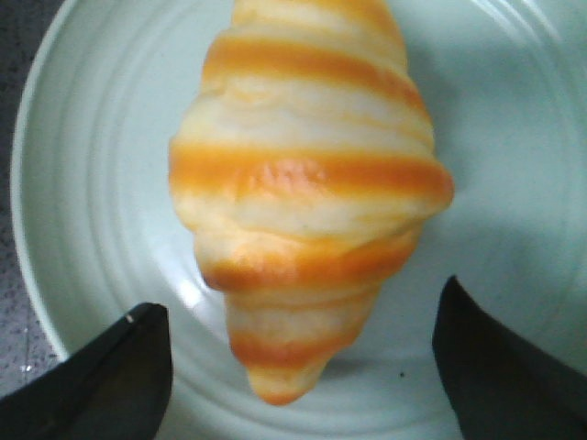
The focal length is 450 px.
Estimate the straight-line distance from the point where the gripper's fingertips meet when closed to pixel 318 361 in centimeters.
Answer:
1.6

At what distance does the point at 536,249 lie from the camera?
148 mm

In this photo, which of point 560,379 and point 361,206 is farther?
point 361,206

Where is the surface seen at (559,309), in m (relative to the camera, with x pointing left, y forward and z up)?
(-0.083, 0.141, -0.031)

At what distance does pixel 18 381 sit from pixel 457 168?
0.574 feet

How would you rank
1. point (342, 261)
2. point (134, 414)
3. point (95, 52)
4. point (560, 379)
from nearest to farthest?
point (560, 379)
point (134, 414)
point (342, 261)
point (95, 52)

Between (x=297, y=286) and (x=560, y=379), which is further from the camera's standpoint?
(x=297, y=286)

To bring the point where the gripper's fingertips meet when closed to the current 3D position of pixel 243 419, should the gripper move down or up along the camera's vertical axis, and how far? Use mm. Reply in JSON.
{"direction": "down", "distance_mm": 35}

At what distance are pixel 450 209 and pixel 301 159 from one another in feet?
0.233

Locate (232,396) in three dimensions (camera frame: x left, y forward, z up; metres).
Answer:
(0.019, 0.148, -0.061)

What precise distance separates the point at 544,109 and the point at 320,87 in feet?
0.279

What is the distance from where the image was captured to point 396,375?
0.150 m

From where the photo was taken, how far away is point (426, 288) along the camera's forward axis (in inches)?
6.04

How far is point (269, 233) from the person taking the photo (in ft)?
0.379

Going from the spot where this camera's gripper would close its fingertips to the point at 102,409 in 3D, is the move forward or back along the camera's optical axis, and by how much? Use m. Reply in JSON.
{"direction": "back", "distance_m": 0.035}

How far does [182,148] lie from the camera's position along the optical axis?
125mm

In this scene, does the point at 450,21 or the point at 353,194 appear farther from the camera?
the point at 450,21

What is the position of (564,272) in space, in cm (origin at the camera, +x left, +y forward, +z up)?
(-8.6, 14.3, -2.0)

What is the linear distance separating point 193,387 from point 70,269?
0.055m

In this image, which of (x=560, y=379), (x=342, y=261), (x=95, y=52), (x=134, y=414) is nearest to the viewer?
(x=560, y=379)

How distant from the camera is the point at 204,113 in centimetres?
12.1

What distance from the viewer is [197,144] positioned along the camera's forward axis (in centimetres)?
12.0

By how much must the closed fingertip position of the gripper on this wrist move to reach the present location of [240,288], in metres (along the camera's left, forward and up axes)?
(0.016, 0.005, 0.011)

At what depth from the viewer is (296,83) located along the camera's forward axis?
4.41 inches

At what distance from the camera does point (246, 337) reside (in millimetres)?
128

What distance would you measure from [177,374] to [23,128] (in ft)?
0.301

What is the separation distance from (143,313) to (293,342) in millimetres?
42
